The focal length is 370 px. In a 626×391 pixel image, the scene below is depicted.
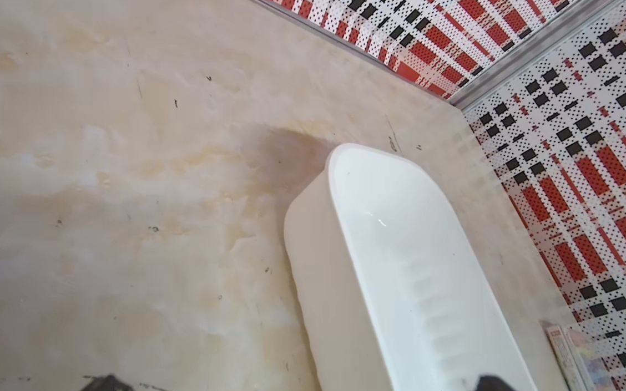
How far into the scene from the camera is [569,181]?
705 millimetres

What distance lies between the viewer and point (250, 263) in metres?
0.245

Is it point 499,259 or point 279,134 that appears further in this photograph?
point 499,259

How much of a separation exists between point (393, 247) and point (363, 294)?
0.165 metres

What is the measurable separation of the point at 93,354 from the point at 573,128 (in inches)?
31.75

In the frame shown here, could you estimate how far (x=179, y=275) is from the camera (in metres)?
0.207

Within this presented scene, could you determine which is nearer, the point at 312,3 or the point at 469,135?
the point at 312,3

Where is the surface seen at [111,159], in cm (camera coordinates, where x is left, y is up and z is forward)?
(11.9, 2.0, 21.2)

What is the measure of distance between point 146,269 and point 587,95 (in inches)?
31.03

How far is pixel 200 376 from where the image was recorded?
7.46 inches

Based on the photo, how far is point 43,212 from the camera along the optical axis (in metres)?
0.175

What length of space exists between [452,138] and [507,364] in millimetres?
494

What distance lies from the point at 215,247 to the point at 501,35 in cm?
67.8

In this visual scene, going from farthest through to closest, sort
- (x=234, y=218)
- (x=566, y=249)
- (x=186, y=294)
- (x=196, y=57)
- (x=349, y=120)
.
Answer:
(x=566, y=249) → (x=349, y=120) → (x=196, y=57) → (x=234, y=218) → (x=186, y=294)

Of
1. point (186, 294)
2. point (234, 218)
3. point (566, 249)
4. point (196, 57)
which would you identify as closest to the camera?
point (186, 294)

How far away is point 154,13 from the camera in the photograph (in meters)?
0.308

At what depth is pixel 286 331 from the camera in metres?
0.238

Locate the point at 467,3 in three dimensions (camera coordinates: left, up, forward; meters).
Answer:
(-0.243, 0.287, 0.601)

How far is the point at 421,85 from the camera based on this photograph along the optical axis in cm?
73.9

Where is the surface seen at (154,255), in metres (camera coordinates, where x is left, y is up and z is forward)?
(0.088, -0.031, 0.203)

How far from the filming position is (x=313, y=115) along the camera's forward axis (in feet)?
1.337

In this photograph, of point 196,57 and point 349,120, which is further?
point 349,120

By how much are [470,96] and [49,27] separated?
0.769 m
